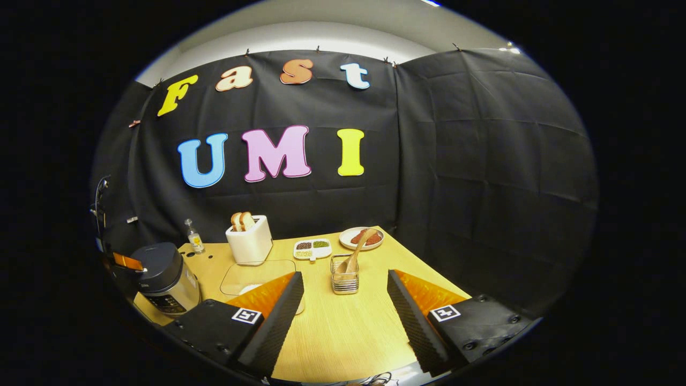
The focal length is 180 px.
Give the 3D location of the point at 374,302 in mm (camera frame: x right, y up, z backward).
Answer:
(84, -327, -384)

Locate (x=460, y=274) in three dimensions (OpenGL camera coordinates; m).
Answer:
(0.722, -0.542, -0.786)

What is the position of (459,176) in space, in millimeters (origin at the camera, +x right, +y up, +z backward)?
(649, 136, -802)

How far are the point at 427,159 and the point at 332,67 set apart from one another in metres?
0.96

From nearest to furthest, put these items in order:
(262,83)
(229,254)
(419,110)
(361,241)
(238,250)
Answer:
(361,241)
(238,250)
(229,254)
(262,83)
(419,110)

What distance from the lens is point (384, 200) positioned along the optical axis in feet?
3.81

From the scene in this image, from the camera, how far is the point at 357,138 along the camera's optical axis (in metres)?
1.02

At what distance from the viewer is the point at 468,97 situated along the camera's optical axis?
0.61 meters

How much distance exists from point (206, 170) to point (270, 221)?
1.653 feet

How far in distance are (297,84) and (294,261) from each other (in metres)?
1.09

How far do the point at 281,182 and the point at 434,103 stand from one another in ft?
3.58

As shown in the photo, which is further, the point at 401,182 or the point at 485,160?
the point at 401,182

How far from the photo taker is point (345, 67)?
2.818 ft

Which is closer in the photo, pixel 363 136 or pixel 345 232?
pixel 345 232

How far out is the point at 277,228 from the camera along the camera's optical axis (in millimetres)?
905

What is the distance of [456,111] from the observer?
2.365 ft

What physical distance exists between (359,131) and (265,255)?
94.6cm

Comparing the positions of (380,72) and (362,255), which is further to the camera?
(380,72)

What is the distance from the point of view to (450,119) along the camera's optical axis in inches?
30.45

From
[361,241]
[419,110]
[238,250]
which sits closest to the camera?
[361,241]

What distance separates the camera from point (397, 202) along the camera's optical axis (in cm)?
120.2

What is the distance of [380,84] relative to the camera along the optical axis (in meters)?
1.00

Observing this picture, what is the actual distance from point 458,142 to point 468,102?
0.30 metres
